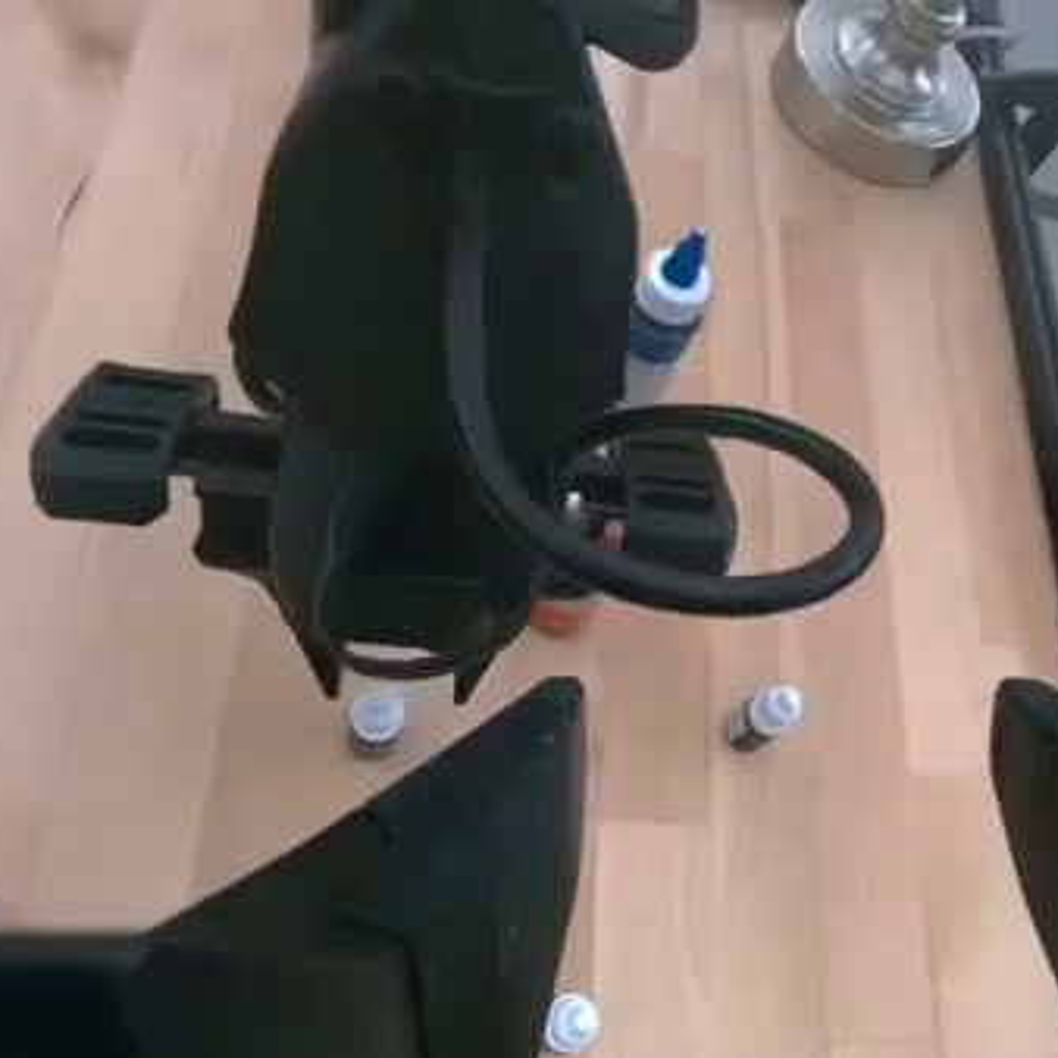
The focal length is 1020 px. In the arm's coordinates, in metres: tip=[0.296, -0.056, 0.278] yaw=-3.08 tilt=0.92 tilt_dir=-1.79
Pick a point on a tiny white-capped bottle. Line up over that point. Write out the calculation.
Tiny white-capped bottle: pixel (759, 721)
Going straight down, the gripper lands at: (419, 997)
Gap right in the image ≈ 0.116 m
Gap up in the image ≈ 0.102 m
Image right, in the arm's axes = (cos(yaw), sin(yaw)) = (cos(-3.08), sin(-3.08)) = (-0.998, -0.062)
Image up, in the arm's axes = (-sin(yaw), cos(yaw)) = (0.062, -0.998)
Move = gap right × image right + gap up × image up = 0.116 × (-0.998, -0.062) + 0.102 × (0.062, -0.998) = (-0.109, -0.109) m
Target = tip + move = (0.296, -0.056) + (-0.109, -0.109) = (0.187, -0.165) m
Distance to move = √((-0.109)² + (-0.109)²) = 0.154 m
Lined up before moving (within 0.02 m)? 0.154 ≥ 0.02, so no
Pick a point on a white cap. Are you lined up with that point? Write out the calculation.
White cap: pixel (571, 1043)
Going straight down, the gripper lands at: (419, 997)
Gap right in the image ≈ 0.045 m
Gap up in the image ≈ -0.015 m
Image right, in the arm's axes = (cos(yaw), sin(yaw)) = (cos(-3.08), sin(-3.08)) = (-0.998, -0.062)
Image up, in the arm's axes = (-sin(yaw), cos(yaw)) = (0.062, -0.998)
Move = gap right × image right + gap up × image up = 0.045 × (-0.998, -0.062) + (-0.015) × (0.062, -0.998) = (-0.046, 0.012) m
Target = tip + move = (0.296, -0.056) + (-0.046, 0.012) = (0.250, -0.044) m
Distance to move = √((-0.046)² + 0.012²) = 0.048 m
Lined up (within 0.02 m)? 0.048 ≥ 0.02, so no
